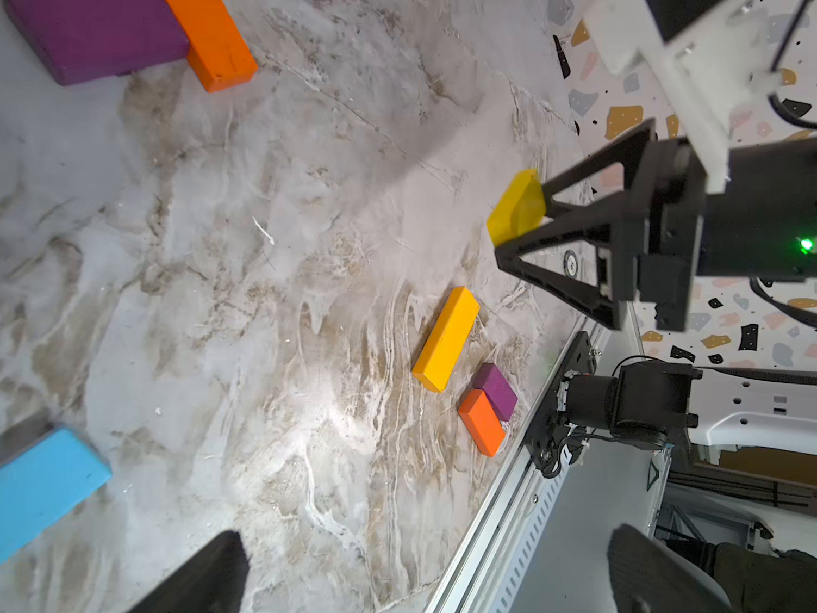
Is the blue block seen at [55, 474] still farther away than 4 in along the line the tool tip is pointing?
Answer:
no
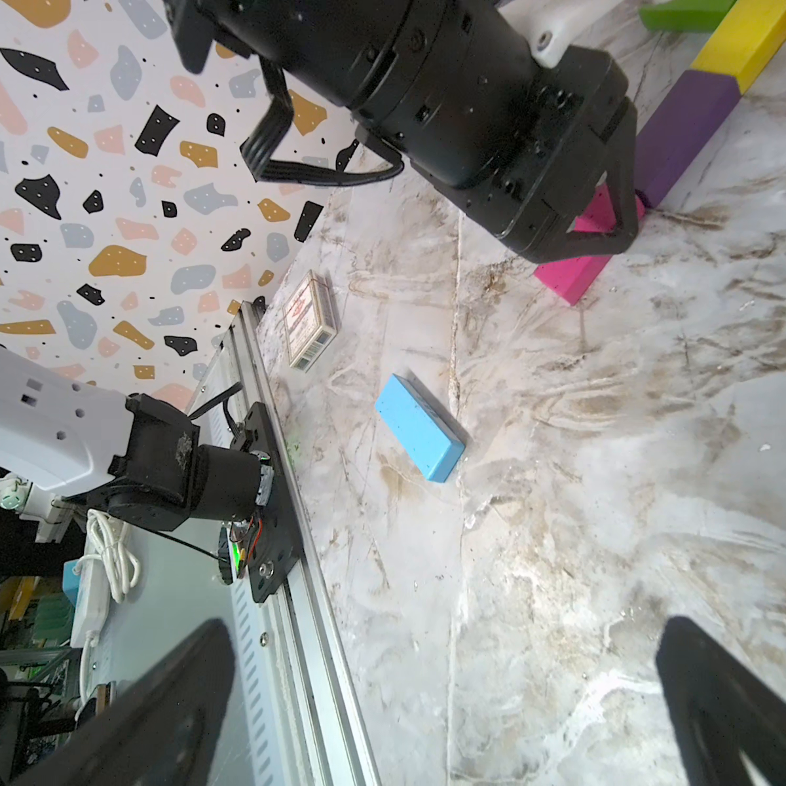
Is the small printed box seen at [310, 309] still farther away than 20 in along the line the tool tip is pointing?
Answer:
no
